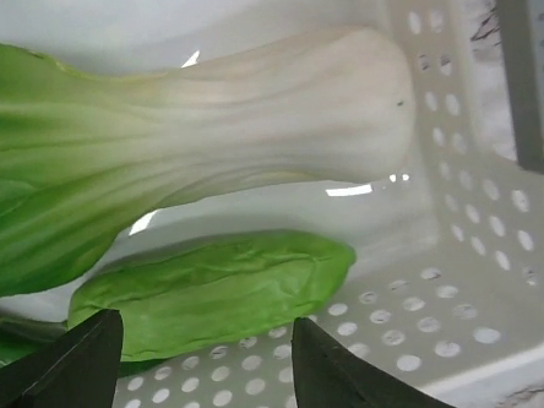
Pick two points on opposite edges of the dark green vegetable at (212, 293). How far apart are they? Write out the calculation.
Actual size: about 4.5 cm
Endpoints: (199, 242), (225, 341)
Size in pixels = sqrt((225 - 199)^2 + (341 - 242)^2) = 102 px
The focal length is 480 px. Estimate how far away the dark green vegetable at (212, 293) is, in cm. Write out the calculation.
Distance from the camera = focal length * actual size / size in pixels = 480 * 4.5 / 102 = 21.2 cm
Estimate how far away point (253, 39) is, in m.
0.20
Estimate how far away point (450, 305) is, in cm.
19.6
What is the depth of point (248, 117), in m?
0.15
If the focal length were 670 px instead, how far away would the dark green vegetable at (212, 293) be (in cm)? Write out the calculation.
Distance from the camera = focal length * actual size / size in pixels = 670 * 4.5 / 102 = 29.6 cm
